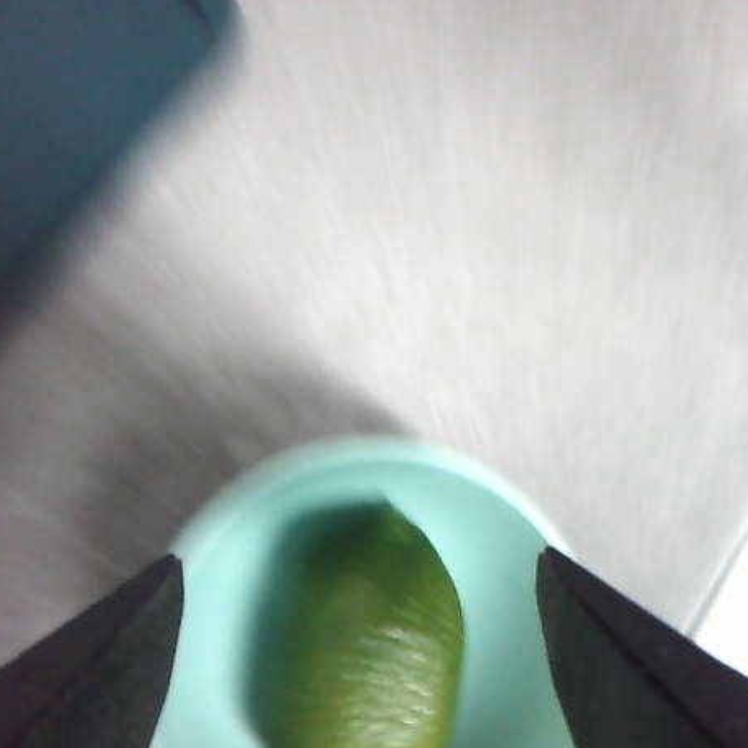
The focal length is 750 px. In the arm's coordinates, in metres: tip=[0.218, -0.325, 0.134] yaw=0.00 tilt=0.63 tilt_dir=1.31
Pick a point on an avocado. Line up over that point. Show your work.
Avocado: at (368, 671)
Going straight down, the gripper lands at: (313, 576)
Offset right in the image ≈ 0.013 m
Offset up in the image ≈ -0.023 m
Image right, in the arm's axes = (cos(yaw), sin(yaw)) = (cos(0.00), sin(0.00)) = (1.000, 0.000)
Image up, in the arm's axes = (-sin(yaw), cos(yaw)) = (0.000, 1.000)
Move = offset right × image right + offset up × image up = 0.013 × (1.000, 0.000) + (-0.023) × (0.000, 1.000) = (0.013, -0.023) m
New position = tip + move = (0.218, -0.325) + (0.013, -0.023) = (0.231, -0.348) m
Length of the move = √(0.013² + (-0.023)²) = 0.026 m
Lined up to begin with (within 0.02 m)? 0.026 ≥ 0.02, so no
